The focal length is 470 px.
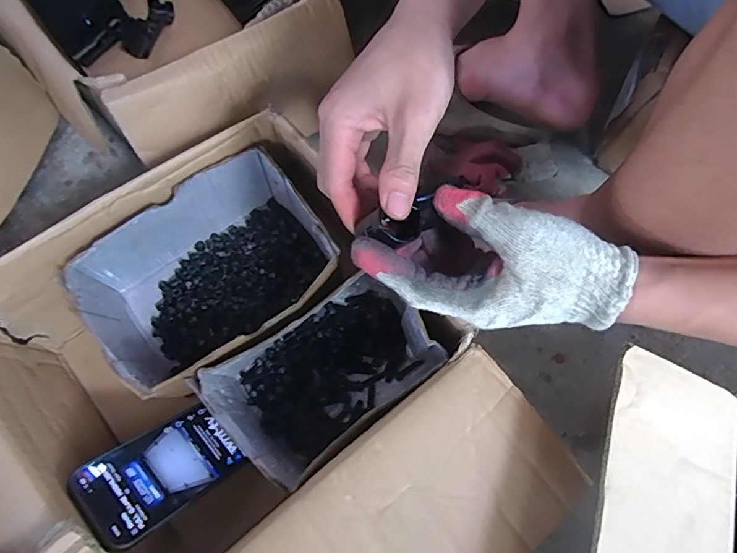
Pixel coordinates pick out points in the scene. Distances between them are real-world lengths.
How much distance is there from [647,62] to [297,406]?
53.0 cm

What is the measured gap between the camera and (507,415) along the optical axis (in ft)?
1.15

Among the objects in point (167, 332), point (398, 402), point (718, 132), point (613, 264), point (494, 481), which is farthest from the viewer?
point (167, 332)

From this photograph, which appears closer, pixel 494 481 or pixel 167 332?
pixel 494 481

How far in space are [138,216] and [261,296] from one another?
0.13 m

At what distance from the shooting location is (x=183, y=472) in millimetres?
407

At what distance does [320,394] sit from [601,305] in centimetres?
29.8

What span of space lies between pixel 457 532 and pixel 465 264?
0.629 ft

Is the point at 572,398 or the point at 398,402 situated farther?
the point at 572,398

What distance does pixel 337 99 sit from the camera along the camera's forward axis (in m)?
0.28

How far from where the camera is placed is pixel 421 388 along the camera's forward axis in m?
0.36

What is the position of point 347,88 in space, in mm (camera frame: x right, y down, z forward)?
(-12, -110, 277)

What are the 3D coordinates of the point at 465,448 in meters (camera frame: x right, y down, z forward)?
(0.072, 0.127, 0.342)

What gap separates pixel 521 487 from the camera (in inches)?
13.38

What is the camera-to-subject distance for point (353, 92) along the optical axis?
27.6 cm

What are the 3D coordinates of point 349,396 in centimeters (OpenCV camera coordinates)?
(-1.9, 12.2, 47.6)

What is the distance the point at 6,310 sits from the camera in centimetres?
43.4

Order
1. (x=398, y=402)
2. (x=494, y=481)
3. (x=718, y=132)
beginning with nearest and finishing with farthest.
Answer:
(x=718, y=132)
(x=494, y=481)
(x=398, y=402)

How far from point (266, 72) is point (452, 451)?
41.4 centimetres

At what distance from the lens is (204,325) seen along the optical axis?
0.48m

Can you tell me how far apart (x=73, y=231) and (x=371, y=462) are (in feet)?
1.04

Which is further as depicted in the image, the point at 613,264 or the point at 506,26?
the point at 506,26

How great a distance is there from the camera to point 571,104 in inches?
19.09
